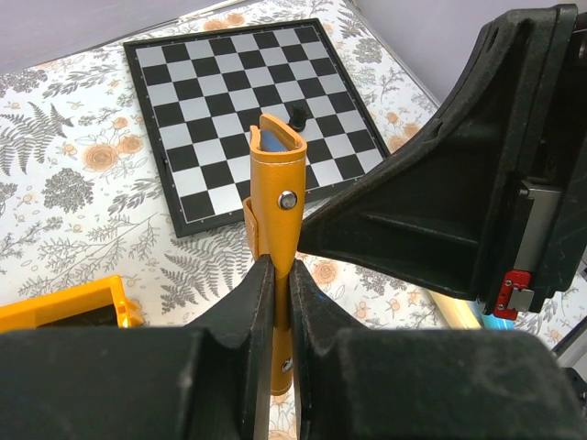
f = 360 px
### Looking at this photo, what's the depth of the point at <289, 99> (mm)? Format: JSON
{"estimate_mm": 528}

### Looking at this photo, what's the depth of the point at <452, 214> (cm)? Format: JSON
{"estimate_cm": 14.3}

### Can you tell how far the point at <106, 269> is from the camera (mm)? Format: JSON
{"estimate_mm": 415}

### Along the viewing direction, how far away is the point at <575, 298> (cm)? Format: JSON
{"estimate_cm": 50.3}

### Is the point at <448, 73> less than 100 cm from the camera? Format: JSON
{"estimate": true}

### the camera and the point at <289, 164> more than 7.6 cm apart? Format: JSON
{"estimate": true}

